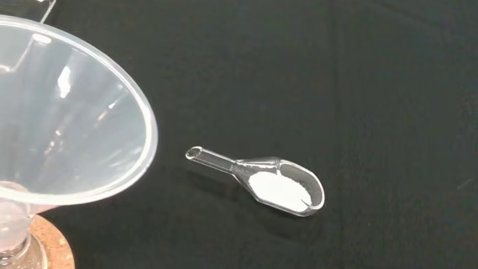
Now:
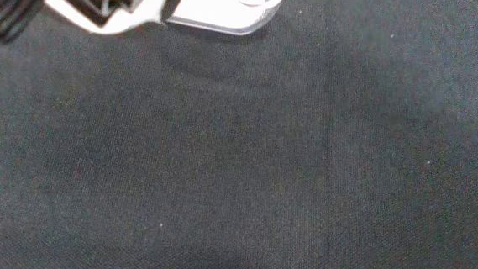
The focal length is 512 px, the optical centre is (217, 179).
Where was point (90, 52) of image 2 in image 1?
[229, 212]
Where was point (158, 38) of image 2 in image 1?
[261, 208]
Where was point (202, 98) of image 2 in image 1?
[284, 244]
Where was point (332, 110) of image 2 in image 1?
[345, 258]
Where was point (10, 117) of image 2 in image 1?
[196, 244]
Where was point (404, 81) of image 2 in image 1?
[377, 247]
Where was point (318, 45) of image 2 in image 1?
[337, 222]
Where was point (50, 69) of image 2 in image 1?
[212, 220]
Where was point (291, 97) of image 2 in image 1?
[326, 249]
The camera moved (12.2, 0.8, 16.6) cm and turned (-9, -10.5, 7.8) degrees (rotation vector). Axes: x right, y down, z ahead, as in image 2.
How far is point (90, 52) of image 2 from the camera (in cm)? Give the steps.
In image 1: (229, 212)
Lens distortion: small
Corrected for the turn = (229, 212) rotated by (9, 10.5, -7.8) degrees = (323, 123)
Parallax in x = 323 - 90 = 233 px
Pixels from centre = 323 - 217 = 106 px
Depth = (focal length * move right - pixels from centre * move ahead) / parallax = (512 * 12.2 - 106 * 16.6) / 233 = (6246.4 - 1759.6) / 233 = 4486.8 / 233 = 19.3 cm
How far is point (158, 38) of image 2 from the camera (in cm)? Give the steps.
In image 1: (261, 208)
Lens distortion: small
Corrected for the turn = (261, 208) rotated by (9, 10.5, -7.8) degrees = (357, 114)
Parallax in x = 357 - 158 = 199 px
Pixels from centre = 357 - 217 = 140 px
Depth = (focal length * move right - pixels from centre * move ahead) / parallax = (512 * 12.2 - 140 * 16.6) / 199 = (6246.4 - 2324) / 199 = 3922.4 / 199 = 19.7 cm
